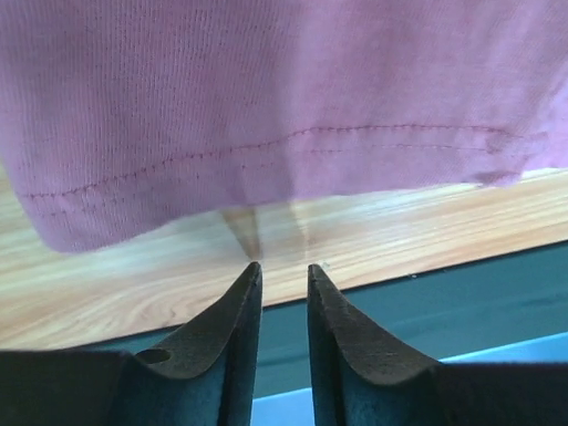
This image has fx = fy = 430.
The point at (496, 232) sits 16.4 cm from the camera.
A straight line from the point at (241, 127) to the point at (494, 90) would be 5.5 cm long.
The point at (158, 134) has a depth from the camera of 9.0 cm.
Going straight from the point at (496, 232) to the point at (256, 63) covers 12.6 cm.
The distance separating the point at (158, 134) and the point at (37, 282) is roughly 8.5 cm.
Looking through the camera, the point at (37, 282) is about 14.1 cm away.
